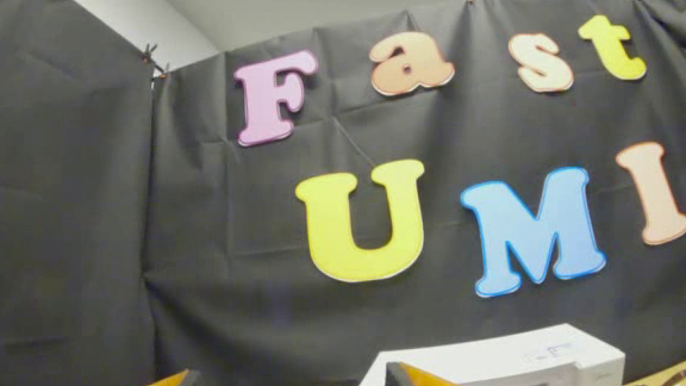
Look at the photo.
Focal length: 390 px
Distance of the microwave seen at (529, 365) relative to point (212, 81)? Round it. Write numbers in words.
one hundred thirty-four centimetres

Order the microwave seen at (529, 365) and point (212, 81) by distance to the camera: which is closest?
the microwave seen at (529, 365)

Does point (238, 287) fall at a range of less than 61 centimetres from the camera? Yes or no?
no

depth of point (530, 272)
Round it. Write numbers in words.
eighty-five centimetres

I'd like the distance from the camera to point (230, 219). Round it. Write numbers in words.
one hundred six centimetres

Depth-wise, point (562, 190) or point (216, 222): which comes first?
point (562, 190)

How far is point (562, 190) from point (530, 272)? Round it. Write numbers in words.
twenty-six centimetres

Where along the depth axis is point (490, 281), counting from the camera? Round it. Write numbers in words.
eighty-seven centimetres

